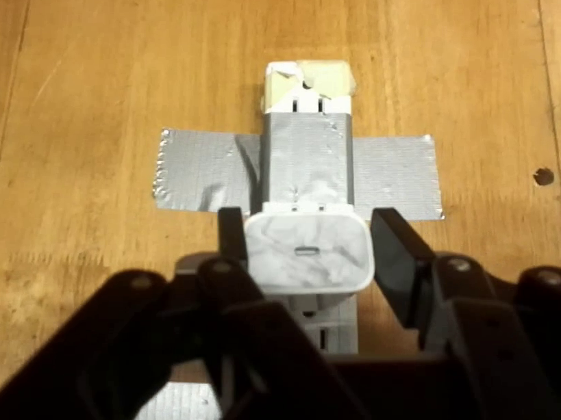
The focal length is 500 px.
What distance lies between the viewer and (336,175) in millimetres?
250

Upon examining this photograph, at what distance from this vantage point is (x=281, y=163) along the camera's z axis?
0.252m

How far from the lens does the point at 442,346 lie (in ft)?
0.344

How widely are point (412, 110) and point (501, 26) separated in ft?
0.247

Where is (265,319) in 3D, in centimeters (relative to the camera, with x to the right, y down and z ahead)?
(-0.3, 2.1, 9.7)

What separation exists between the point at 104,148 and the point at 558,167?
248 mm

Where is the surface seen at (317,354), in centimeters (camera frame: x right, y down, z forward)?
(0.6, 2.5, 8.8)

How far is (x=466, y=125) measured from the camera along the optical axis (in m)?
0.290

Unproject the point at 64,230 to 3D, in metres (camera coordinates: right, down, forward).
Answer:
(-0.120, 0.012, 0.270)

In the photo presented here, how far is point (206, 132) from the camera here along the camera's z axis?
0.944 feet

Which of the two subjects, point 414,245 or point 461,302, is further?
point 414,245

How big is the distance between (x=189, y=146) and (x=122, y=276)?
7.03 inches

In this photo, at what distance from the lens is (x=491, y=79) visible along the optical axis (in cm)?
29.9

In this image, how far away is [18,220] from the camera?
10.68 inches

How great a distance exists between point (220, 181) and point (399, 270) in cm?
15.0

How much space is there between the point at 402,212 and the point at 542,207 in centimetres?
7.1

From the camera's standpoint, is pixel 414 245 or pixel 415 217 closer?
pixel 414 245

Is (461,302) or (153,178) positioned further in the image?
(153,178)

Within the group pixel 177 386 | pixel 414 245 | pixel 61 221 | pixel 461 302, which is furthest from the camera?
pixel 61 221

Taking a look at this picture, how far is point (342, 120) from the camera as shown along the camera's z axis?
0.848 ft

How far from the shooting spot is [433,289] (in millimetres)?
124

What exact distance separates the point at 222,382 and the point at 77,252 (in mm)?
187

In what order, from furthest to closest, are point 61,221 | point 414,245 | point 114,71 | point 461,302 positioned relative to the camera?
point 114,71 → point 61,221 → point 414,245 → point 461,302
